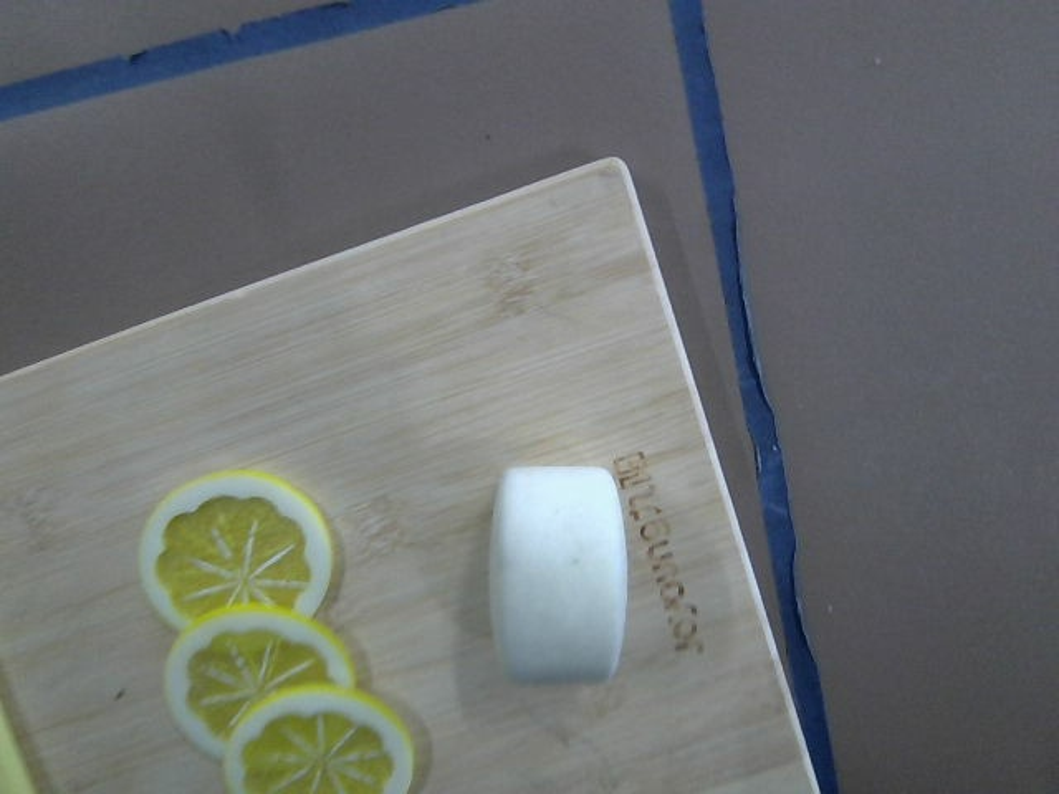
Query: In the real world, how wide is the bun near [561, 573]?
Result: around 3.7 centimetres
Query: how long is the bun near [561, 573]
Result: around 6.0 centimetres
